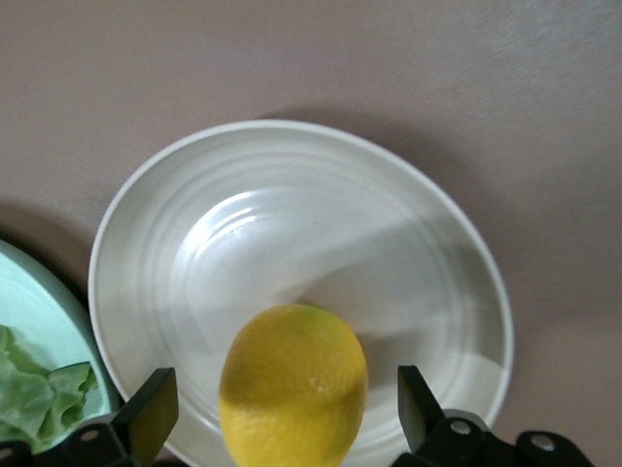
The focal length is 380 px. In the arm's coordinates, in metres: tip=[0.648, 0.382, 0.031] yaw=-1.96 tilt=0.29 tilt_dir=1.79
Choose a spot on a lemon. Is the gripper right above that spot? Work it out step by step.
Lemon: at (293, 384)
Spot straight below the gripper: (288, 372)
Error right in the image: about 0.008 m
Error up in the image: about 0.011 m, after correcting for the viewing angle (in raw pixels, the point is below the landing spot)
Image right, in the arm's axes = (cos(yaw), sin(yaw)) = (cos(-1.96), sin(-1.96)) = (-0.379, -0.925)
Image up, in the arm's axes = (-sin(yaw), cos(yaw)) = (0.925, -0.379)
Move = error right * image right + error up * image up = 0.008 * (-0.379, -0.925) + 0.011 * (0.925, -0.379) = (0.007, -0.012) m
Target = tip + move = (0.648, 0.382) + (0.007, -0.012) = (0.655, 0.370) m
Distance to move = sqrt(0.007^2 + (-0.012)^2) = 0.014 m
Lined up (within 0.02 m)? 0.014 < 0.02, so yes
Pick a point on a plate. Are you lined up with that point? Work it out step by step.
Plate: at (291, 219)
Spot straight below the gripper: (288, 372)
Error right in the image: about -0.002 m
Error up in the image: about 0.064 m
Image right, in the arm's axes = (cos(yaw), sin(yaw)) = (cos(-1.96), sin(-1.96)) = (-0.379, -0.925)
Image up, in the arm's axes = (-sin(yaw), cos(yaw)) = (0.925, -0.379)
Move = error right * image right + error up * image up = -0.002 * (-0.379, -0.925) + 0.064 * (0.925, -0.379) = (0.060, -0.022) m
Target = tip + move = (0.648, 0.382) + (0.060, -0.022) = (0.708, 0.360) m
Distance to move = sqrt(0.060^2 + (-0.022)^2) = 0.064 m
Lined up (within 0.02 m)? 0.064 >= 0.02, so no
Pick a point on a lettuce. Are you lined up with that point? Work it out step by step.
Lettuce: at (34, 399)
Spot straight below the gripper: (288, 372)
Error right in the image: about -0.169 m
Error up in the image: about -0.057 m
Image right, in the arm's axes = (cos(yaw), sin(yaw)) = (cos(-1.96), sin(-1.96)) = (-0.379, -0.925)
Image up, in the arm's axes = (-sin(yaw), cos(yaw)) = (0.925, -0.379)
Move = error right * image right + error up * image up = -0.169 * (-0.379, -0.925) + (-0.057) * (0.925, -0.379) = (0.011, 0.178) m
Target = tip + move = (0.648, 0.382) + (0.011, 0.178) = (0.659, 0.560) m
Distance to move = sqrt(0.011^2 + 0.178^2) = 0.178 m
Lined up (within 0.02 m)? 0.178 >= 0.02, so no
